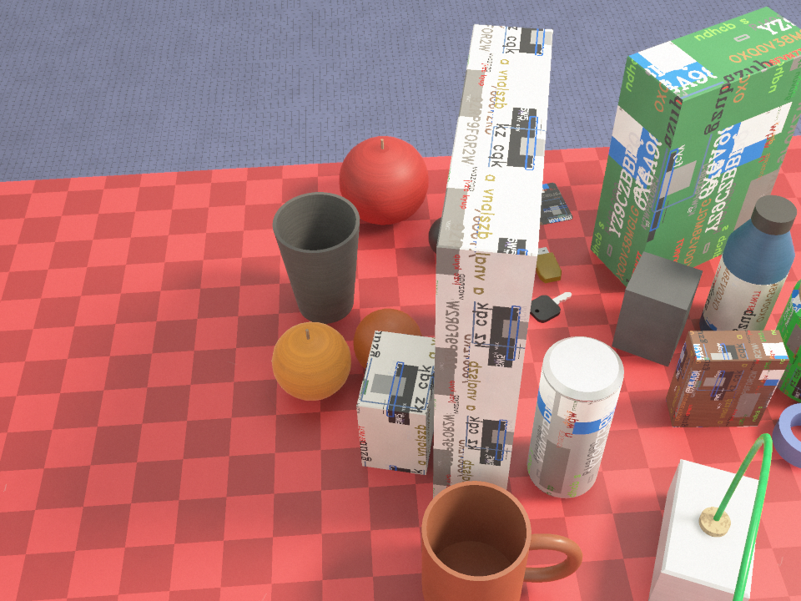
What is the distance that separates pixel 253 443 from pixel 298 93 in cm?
173.6

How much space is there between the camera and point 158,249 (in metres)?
0.876

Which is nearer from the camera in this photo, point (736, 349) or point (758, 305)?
point (736, 349)

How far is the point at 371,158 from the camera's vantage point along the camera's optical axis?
0.840 m

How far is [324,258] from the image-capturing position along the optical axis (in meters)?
0.737

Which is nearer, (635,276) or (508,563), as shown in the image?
(508,563)

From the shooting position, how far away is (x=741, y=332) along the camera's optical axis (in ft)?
2.246

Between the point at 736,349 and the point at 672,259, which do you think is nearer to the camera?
the point at 736,349

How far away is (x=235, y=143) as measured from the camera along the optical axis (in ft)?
7.274

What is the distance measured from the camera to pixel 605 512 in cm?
68.7

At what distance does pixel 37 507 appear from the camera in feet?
2.294

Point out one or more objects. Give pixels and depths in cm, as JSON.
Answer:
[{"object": "key", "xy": [547, 306], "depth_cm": 81.4}, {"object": "mug", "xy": [485, 546], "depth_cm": 66.7}]

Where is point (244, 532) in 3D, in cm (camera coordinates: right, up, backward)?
(-11.4, -17.0, -68.2)

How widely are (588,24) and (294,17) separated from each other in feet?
2.634

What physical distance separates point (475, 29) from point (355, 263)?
0.812 feet

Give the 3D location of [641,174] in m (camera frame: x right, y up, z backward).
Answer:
(0.193, 0.101, -0.747)

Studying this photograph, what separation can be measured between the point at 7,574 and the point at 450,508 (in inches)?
12.65

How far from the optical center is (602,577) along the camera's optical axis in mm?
654
